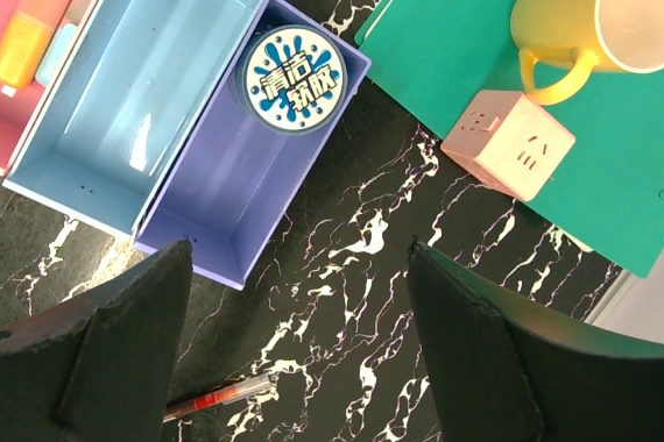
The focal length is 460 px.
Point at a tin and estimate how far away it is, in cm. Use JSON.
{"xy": [292, 82], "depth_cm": 26.9}
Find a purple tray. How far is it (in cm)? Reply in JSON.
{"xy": [216, 198], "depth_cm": 35.1}
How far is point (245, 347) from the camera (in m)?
0.391
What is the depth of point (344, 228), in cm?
38.2
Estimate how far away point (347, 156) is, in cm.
36.6
